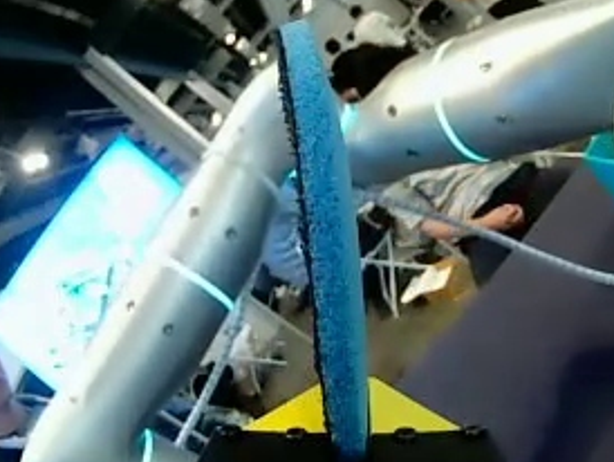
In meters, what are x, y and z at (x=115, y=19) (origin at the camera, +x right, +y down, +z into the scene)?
(-3.027, -3.190, 6.332)

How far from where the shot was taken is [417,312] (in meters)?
2.865

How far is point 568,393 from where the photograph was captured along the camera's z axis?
580 millimetres

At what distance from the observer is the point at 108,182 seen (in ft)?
5.956

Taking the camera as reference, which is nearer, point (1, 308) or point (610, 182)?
point (610, 182)

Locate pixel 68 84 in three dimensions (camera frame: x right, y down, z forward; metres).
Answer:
(-3.878, -2.275, 6.626)

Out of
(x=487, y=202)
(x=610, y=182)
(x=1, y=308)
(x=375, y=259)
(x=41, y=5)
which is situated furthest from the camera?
(x=41, y=5)

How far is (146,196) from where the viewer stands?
6.107 ft

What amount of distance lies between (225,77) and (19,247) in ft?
14.698

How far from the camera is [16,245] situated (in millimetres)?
6508

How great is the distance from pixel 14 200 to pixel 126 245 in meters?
6.015

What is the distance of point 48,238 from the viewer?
1733mm

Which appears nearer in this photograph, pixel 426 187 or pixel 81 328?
pixel 426 187

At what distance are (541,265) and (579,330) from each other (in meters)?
0.212

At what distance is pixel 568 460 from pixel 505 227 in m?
1.010

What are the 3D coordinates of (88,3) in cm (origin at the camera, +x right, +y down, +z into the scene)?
(-335.7, -331.7, 593.7)

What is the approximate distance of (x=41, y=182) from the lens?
659.5cm

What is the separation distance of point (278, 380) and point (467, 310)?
3.420 meters

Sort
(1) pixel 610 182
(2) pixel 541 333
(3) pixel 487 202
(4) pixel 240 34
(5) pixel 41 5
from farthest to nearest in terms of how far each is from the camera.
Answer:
(4) pixel 240 34 → (5) pixel 41 5 → (3) pixel 487 202 → (2) pixel 541 333 → (1) pixel 610 182

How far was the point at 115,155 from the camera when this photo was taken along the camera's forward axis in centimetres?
182.6

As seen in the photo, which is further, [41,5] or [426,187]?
[41,5]

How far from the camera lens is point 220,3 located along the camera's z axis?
750.0cm

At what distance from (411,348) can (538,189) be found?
5.036ft
